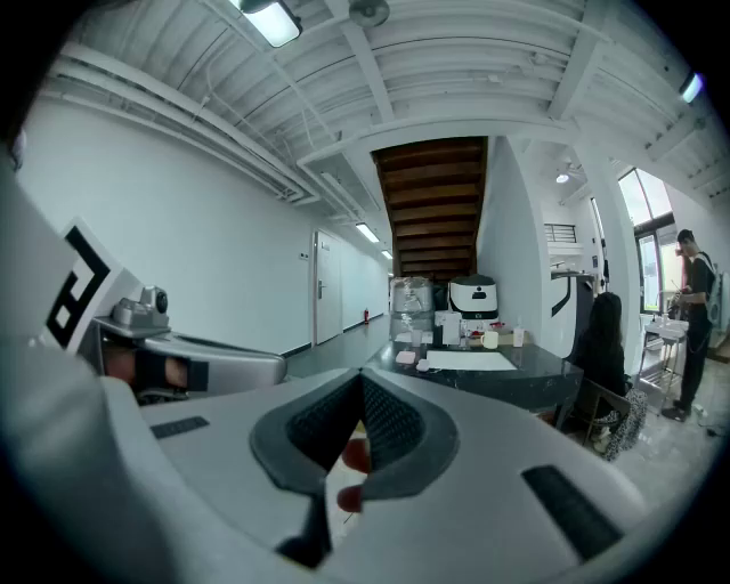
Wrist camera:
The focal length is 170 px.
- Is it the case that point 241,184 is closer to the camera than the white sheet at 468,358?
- No
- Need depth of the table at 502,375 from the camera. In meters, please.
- About 0.54 m
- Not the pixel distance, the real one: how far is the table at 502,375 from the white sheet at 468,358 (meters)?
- About 0.25 m
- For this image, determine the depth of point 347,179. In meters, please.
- About 2.27 m
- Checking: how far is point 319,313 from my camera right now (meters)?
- About 2.89 m
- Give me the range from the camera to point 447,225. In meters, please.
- About 2.25 m
